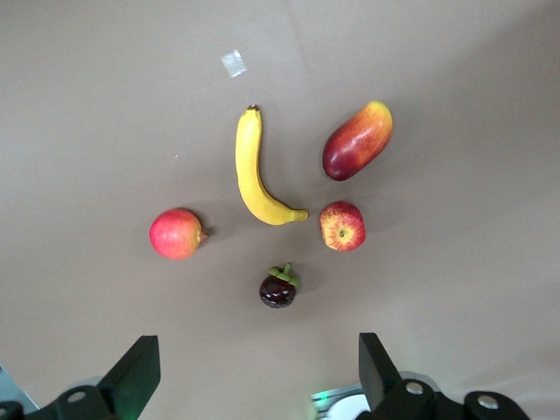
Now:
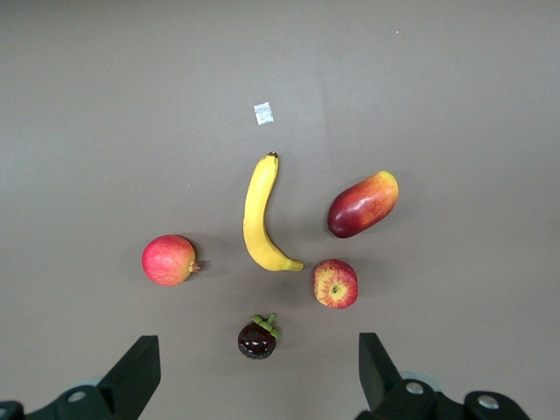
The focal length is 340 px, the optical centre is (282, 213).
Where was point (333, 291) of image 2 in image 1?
[341, 235]
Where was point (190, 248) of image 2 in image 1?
[193, 219]
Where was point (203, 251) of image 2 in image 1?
[207, 218]
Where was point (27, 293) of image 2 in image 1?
[57, 286]
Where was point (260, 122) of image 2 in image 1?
[233, 74]
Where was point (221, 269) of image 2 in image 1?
[229, 232]
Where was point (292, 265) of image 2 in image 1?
[297, 215]
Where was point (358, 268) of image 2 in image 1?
[363, 205]
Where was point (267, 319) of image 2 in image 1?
[283, 270]
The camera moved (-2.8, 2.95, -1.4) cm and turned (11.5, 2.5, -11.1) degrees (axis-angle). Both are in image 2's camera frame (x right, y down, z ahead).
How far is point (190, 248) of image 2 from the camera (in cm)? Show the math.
Match in image 1: (193, 219)
Lens distortion: small
Corrected for the turn = (193, 219) rotated by (-11.5, -2.5, 11.1) degrees = (169, 269)
Shift in x = 169 - 190 = -21 px
Pixels from centre = 169 - 282 = -113 px
Depth = (focal length * move right - pixels from centre * move ahead) / shift = (340 * (-2.8) - (-113) * (-1.4)) / (-21) = (-952 - 158.2) / (-21) = -1110.2 / (-21) = 52.9 cm
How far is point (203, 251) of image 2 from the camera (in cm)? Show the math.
Match in image 1: (207, 218)
Lens distortion: small
Corrected for the turn = (207, 218) rotated by (-11.5, -2.5, 11.1) degrees = (183, 271)
Shift in x = 183 - 203 = -20 px
Pixels from centre = 183 - 282 = -99 px
Depth = (focal length * move right - pixels from centre * move ahead) / shift = (340 * (-2.8) - (-99) * (-1.4)) / (-20) = (-952 - 138.6) / (-20) = -1090.6 / (-20) = 54.5 cm
